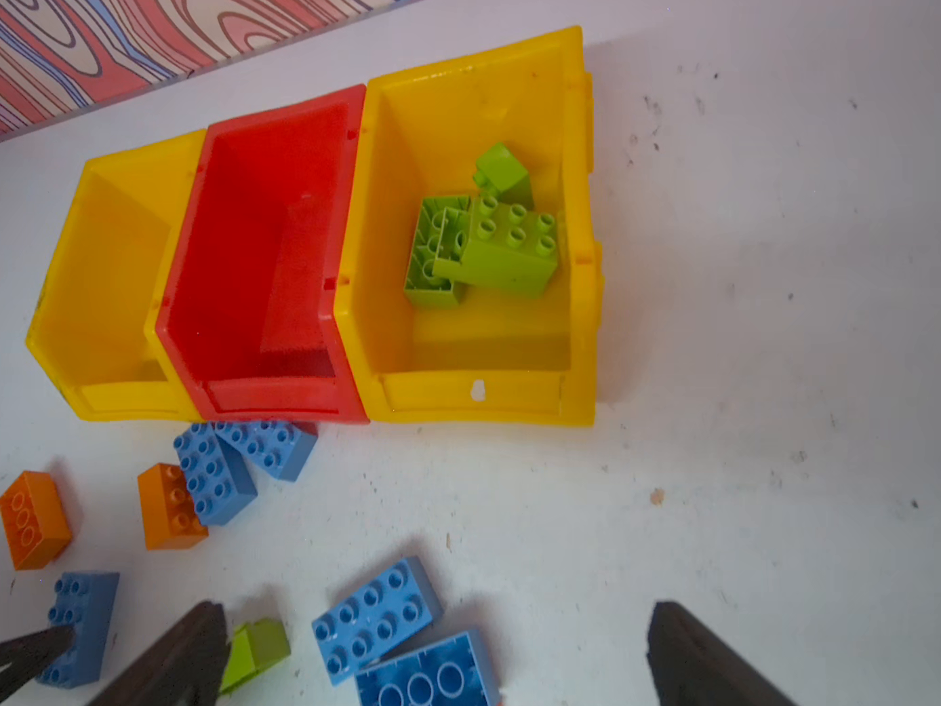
When shrinking the frame from the left edge only, which survives the crop longest, the pronged orange lego near (38, 534) or the green brick near (499, 173)?

the green brick

After a horizontal flip of the picture, would the pronged orange lego near (38, 534) sit further to the left or right than the green brick near (499, 173)?

right

